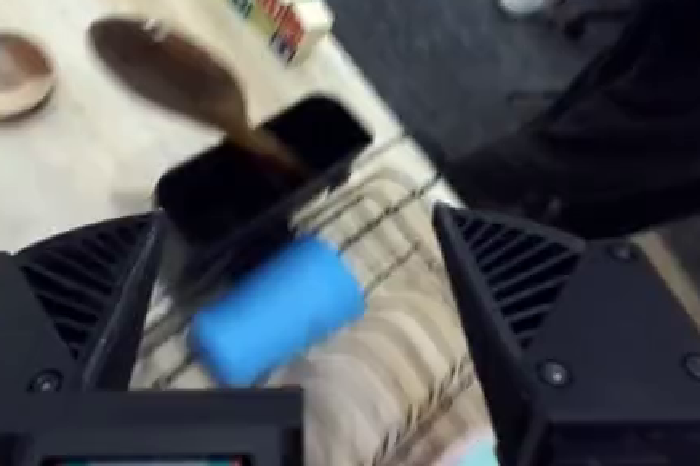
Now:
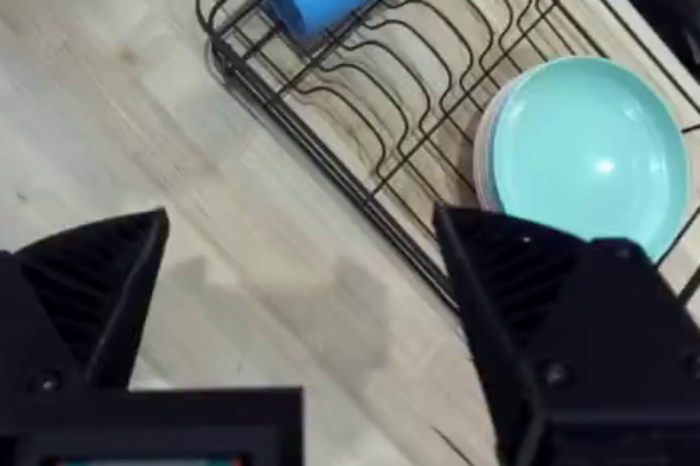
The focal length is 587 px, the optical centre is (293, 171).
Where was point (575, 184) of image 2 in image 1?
out of view
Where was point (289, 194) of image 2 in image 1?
out of view
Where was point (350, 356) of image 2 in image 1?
out of view
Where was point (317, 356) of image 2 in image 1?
out of view
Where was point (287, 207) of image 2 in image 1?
out of view
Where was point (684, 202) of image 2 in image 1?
out of view
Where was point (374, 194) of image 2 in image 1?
out of view
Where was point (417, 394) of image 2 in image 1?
out of view
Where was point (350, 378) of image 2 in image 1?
out of view
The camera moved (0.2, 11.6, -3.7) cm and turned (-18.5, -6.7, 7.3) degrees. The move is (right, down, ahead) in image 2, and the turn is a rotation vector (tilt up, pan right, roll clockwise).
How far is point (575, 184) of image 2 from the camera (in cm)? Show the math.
Same point in image 1: out of view, so can't triangulate
Depth by eye ≈ 47.0 cm
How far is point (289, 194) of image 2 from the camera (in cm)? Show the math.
Same point in image 1: out of view, so can't triangulate
Depth by eye ≈ 46.4 cm
